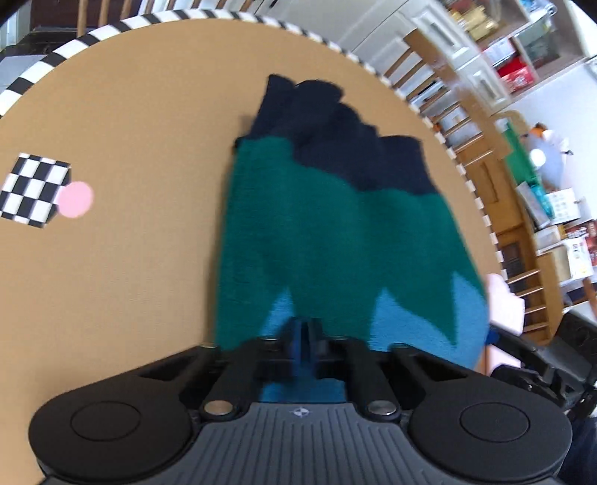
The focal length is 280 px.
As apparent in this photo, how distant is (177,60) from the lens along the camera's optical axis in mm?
204

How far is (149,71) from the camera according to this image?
18.4 centimetres

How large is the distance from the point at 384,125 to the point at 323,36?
81.3 cm

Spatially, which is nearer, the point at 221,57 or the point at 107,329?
the point at 107,329

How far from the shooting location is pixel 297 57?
12.49 inches

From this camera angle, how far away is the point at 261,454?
4.5 cm

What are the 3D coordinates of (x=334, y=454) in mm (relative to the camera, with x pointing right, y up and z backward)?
(7, -39, -45)

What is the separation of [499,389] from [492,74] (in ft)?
4.935

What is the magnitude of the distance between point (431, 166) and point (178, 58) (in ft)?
1.410

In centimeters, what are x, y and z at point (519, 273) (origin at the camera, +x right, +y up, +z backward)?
(72.7, -4.7, -71.0)

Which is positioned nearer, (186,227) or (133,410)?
(133,410)

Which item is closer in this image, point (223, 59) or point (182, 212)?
point (182, 212)

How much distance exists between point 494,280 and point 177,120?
1.744ft

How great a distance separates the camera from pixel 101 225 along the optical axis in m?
0.142

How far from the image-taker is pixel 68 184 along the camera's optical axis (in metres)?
0.131

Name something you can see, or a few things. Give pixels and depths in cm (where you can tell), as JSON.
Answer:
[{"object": "knit sweater", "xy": [335, 231]}, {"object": "tan table", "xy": [130, 130], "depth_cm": 16.6}, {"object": "checkered marker", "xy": [33, 190]}]

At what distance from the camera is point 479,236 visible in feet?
1.604

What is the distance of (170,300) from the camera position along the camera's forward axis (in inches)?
6.17
